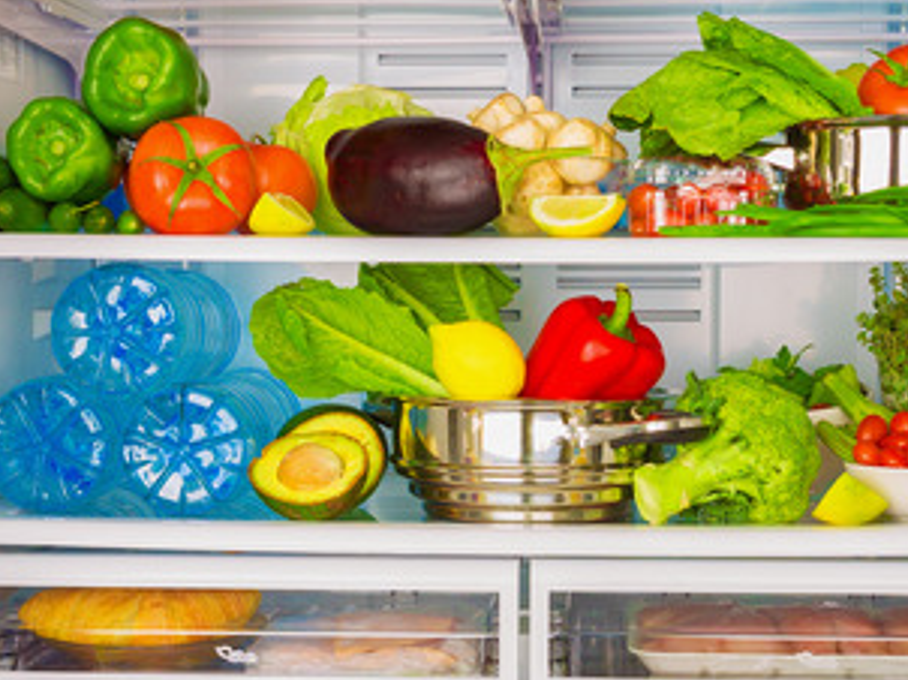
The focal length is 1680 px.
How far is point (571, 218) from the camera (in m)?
2.159
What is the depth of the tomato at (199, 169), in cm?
219.9
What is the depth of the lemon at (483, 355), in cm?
218.4
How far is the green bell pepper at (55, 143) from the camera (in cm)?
220.1
